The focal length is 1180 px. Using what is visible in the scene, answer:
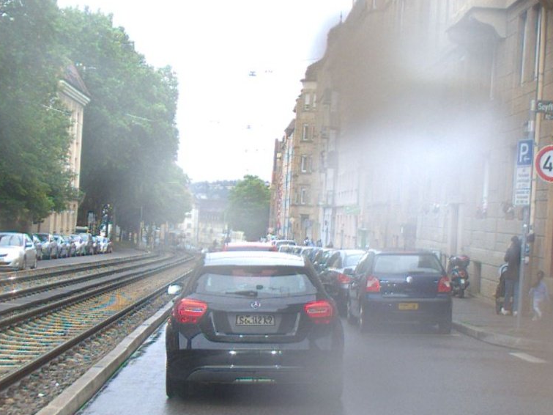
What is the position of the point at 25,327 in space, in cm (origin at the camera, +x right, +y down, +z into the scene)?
(-430, 195, 2022)

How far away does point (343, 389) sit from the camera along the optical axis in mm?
11177

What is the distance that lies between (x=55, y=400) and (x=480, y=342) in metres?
9.56

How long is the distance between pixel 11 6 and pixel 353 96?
75.1 ft

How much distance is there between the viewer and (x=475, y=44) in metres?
35.3

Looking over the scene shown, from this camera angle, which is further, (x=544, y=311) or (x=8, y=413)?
(x=544, y=311)

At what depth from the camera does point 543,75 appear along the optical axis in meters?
27.7

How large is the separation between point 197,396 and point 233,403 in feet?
1.19

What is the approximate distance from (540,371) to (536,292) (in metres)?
8.86

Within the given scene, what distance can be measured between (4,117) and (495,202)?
1445 inches

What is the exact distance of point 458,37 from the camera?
35304mm

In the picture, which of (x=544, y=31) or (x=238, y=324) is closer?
(x=238, y=324)

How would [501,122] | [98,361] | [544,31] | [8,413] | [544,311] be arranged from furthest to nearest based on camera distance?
[501,122], [544,31], [544,311], [98,361], [8,413]

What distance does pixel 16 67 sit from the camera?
65.7 metres

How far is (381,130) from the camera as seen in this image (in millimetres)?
61622

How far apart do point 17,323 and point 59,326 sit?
1.61m

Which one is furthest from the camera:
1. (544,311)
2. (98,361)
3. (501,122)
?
(501,122)

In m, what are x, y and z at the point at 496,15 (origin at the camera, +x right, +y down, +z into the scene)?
(5.93, -4.92, 31.99)

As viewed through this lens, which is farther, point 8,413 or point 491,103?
point 491,103

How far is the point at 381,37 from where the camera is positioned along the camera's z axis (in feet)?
205

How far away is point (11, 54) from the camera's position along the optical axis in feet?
216

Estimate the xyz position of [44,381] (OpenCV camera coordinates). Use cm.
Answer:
(-249, 178, 1266)

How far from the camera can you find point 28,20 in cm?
6883
